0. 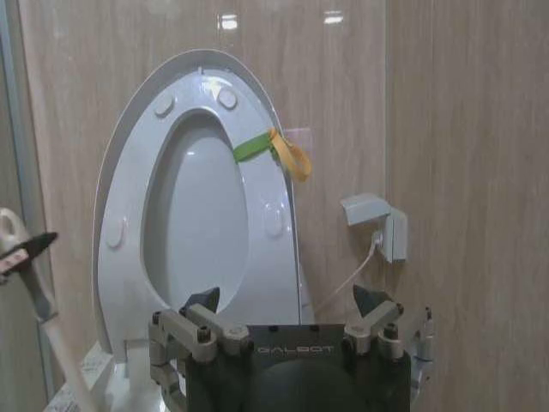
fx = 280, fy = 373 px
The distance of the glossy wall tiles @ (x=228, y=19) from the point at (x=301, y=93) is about 27.1 cm.
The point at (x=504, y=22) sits 40.1 cm from the camera.
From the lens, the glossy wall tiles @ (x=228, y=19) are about 83.0 cm away.
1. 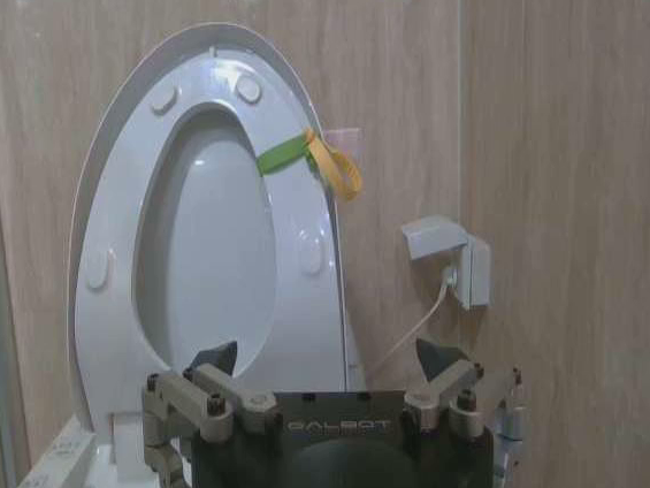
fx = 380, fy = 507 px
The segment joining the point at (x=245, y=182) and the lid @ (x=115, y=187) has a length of 19.0 cm.
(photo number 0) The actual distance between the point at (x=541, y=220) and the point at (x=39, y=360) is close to 130.1 cm.
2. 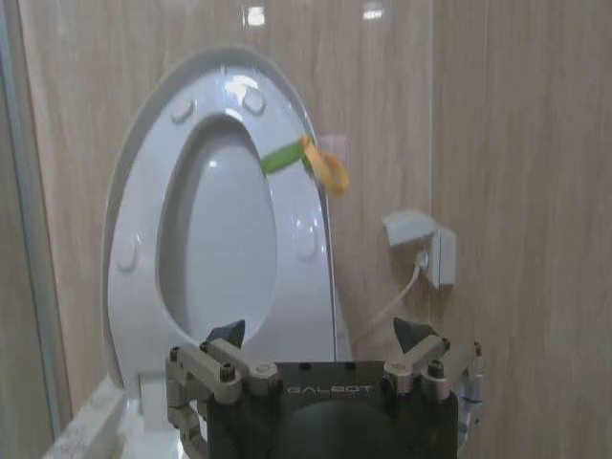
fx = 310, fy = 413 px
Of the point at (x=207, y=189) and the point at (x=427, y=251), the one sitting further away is the point at (x=427, y=251).
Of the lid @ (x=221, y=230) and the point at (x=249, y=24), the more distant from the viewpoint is the point at (x=249, y=24).
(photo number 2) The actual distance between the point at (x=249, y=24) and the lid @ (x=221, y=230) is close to 47.4 cm.
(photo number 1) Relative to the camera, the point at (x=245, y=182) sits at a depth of 58.4 cm.
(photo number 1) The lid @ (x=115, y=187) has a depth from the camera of 54.0 cm.
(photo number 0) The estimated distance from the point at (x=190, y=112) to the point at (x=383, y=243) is 53.5 cm.
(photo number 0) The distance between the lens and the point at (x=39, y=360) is 91.5 cm.
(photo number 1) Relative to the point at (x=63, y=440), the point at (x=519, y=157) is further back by 8.6 cm.
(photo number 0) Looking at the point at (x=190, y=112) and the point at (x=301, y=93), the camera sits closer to the point at (x=190, y=112).
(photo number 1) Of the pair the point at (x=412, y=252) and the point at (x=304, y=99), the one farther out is the point at (x=412, y=252).
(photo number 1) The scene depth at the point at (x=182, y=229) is 58.3 cm.
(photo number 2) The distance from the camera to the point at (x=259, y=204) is 57.9 cm.
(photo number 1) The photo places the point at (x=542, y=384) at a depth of 57.4 cm.
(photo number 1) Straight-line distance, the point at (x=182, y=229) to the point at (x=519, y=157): 55.3 cm.
